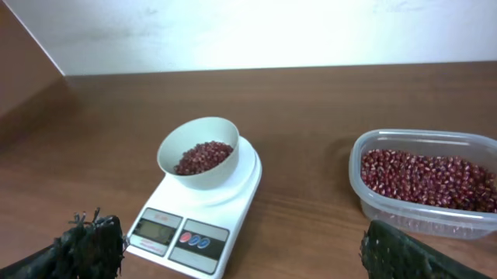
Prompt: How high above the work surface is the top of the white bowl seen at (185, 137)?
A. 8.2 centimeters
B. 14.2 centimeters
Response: A

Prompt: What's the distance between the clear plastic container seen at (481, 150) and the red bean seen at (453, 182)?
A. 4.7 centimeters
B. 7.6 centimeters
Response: A

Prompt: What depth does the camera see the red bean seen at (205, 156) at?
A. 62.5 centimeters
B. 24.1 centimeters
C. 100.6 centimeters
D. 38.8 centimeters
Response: D

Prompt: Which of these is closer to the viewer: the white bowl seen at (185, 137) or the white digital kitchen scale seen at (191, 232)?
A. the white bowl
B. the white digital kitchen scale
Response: B

